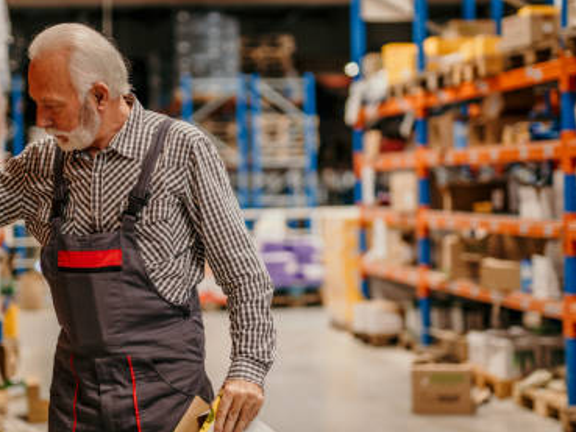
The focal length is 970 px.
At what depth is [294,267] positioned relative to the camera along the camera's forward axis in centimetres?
1247

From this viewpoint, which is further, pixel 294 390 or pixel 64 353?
pixel 294 390

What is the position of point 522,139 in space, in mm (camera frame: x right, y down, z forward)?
(1724, -563, 7195)

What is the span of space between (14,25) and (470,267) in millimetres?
15184

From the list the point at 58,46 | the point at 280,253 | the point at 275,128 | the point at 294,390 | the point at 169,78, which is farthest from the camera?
the point at 169,78

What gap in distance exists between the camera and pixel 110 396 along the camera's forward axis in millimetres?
2599

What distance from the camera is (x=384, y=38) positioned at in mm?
22221

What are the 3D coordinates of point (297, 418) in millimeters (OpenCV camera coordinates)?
(65, 1416, 6796)

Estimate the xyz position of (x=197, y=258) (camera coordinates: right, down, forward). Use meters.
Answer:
(-0.26, 0.12, 2.84)

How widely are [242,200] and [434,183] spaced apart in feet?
22.7

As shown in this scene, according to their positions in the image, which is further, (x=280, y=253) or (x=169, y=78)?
(x=169, y=78)

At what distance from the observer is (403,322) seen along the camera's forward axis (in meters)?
9.83

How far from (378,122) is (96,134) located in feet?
29.0

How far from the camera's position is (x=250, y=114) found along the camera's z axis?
59.0ft

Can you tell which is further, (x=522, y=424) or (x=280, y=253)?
(x=280, y=253)

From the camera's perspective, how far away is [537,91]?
25.8ft

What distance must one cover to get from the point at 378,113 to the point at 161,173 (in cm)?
741

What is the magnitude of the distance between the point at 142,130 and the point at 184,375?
69cm

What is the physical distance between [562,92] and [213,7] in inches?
592

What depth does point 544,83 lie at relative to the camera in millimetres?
7420

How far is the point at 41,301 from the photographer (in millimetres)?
12905

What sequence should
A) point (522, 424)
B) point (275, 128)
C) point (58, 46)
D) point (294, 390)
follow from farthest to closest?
1. point (275, 128)
2. point (294, 390)
3. point (522, 424)
4. point (58, 46)

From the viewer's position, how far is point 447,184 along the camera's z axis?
8444 mm
